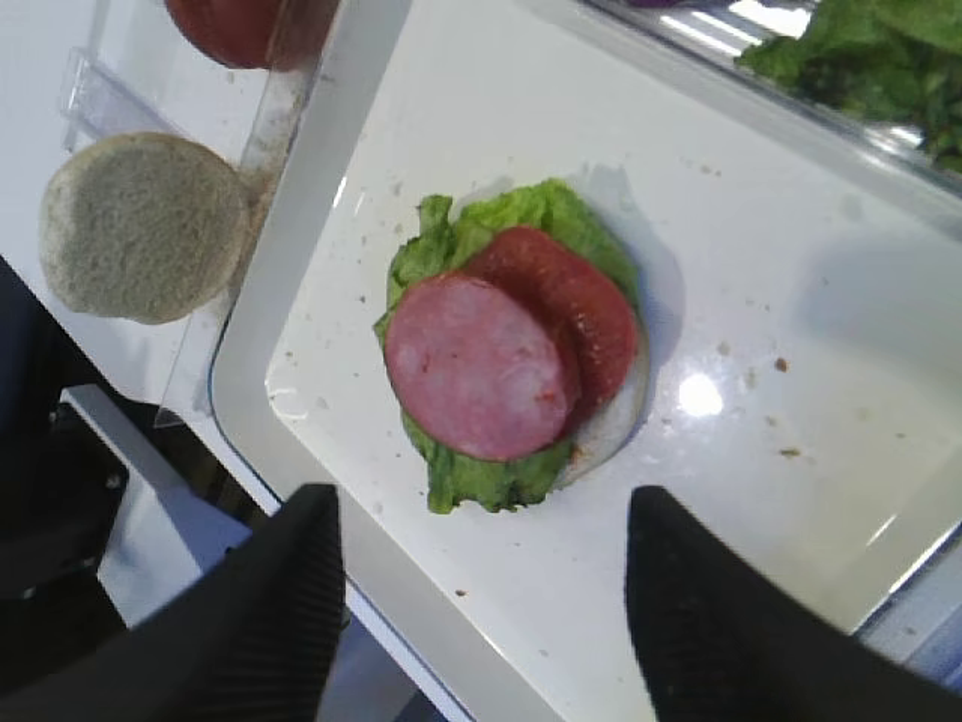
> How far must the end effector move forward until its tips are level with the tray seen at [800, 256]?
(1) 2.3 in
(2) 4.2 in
(2) 4.2 in
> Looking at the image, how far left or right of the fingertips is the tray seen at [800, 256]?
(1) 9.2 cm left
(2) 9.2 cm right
(2) 9.2 cm right
